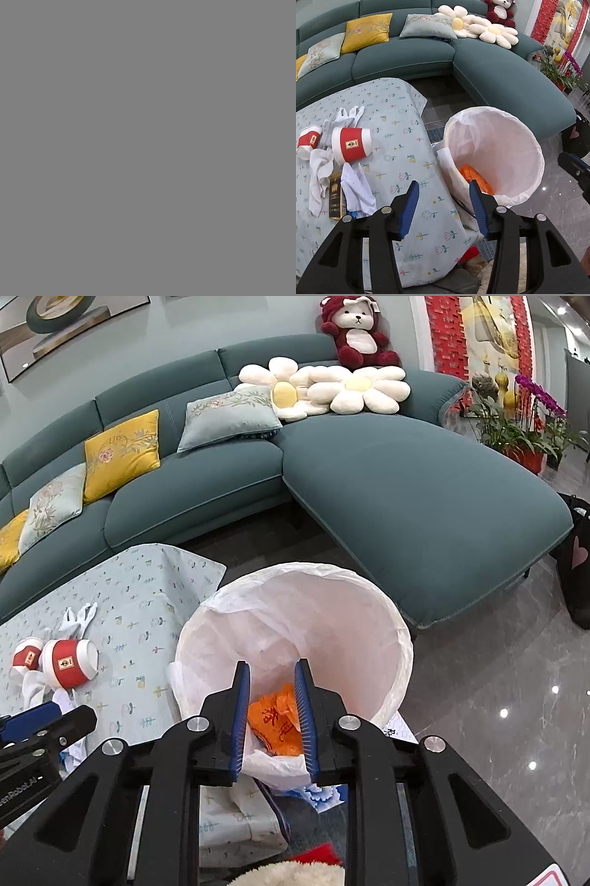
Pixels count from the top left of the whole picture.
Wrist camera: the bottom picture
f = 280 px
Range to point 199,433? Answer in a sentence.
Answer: The depth is 95.2 centimetres.
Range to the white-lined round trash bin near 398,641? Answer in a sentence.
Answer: The depth is 26.3 centimetres.
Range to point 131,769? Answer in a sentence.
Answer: The depth is 5.9 centimetres.
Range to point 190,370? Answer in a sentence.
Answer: The depth is 106.4 centimetres.
